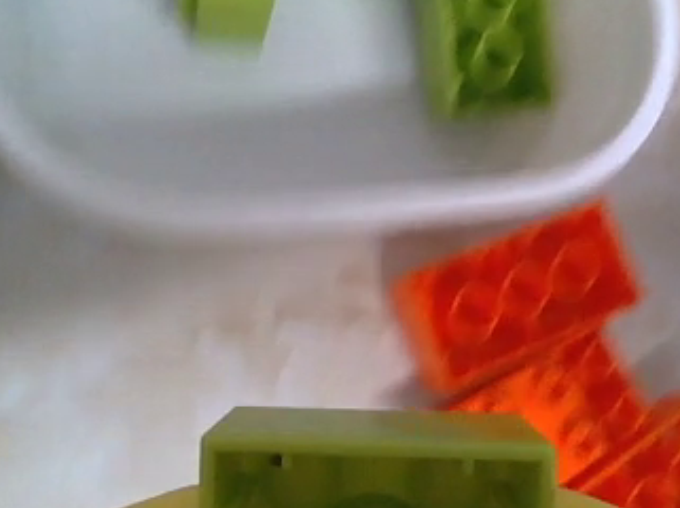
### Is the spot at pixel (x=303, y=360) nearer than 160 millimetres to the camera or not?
no

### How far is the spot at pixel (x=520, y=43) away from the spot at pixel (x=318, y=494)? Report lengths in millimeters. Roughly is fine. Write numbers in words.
one hundred eighty millimetres

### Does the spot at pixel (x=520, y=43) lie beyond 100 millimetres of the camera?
yes

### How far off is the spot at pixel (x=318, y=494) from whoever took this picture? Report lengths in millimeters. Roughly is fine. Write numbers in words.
seventy-eight millimetres

